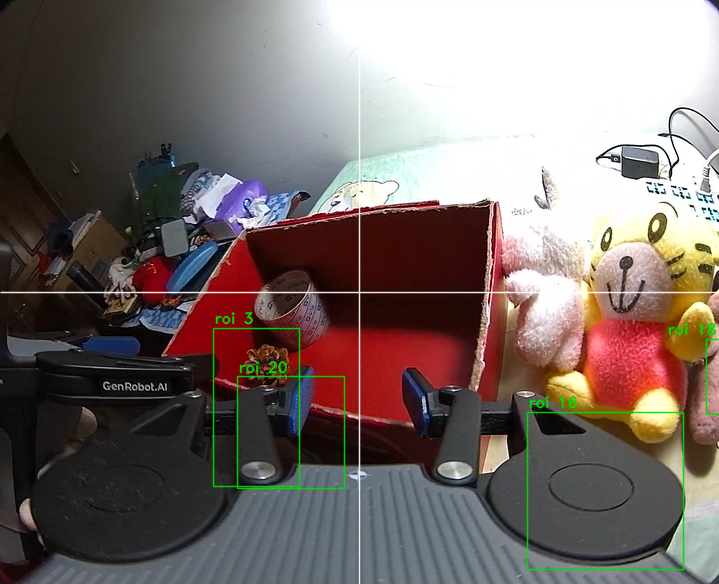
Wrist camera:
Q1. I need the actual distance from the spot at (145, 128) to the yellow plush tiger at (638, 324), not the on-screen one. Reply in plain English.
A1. In the real scene, the spot at (145, 128) and the yellow plush tiger at (638, 324) are separated by 1278 millimeters, point to point.

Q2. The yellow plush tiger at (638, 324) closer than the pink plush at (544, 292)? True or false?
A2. true

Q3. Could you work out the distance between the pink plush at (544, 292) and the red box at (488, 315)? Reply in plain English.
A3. The distance separating the pink plush at (544, 292) and the red box at (488, 315) is roughly 65 millimeters.

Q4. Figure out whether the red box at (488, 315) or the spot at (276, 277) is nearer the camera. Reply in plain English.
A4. Looking at the spot at (276, 277) and the red box at (488, 315), the camera sits closer to the red box at (488, 315).

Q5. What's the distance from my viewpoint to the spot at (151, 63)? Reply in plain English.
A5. Along the camera's viewing axis, the spot at (151, 63) is 650 millimeters out.

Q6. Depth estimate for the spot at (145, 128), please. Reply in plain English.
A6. Seen from the camera, the spot at (145, 128) lies at a depth of 861 millimeters.

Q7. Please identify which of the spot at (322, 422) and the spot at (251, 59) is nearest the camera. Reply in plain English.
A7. Of the spot at (322, 422) and the spot at (251, 59), the camera is closer to the spot at (322, 422).

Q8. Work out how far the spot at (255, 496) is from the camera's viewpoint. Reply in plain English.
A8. The distance between the lens and the spot at (255, 496) is 48 millimeters.

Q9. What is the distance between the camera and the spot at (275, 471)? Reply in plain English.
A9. The scene depth at the spot at (275, 471) is 56 millimeters.

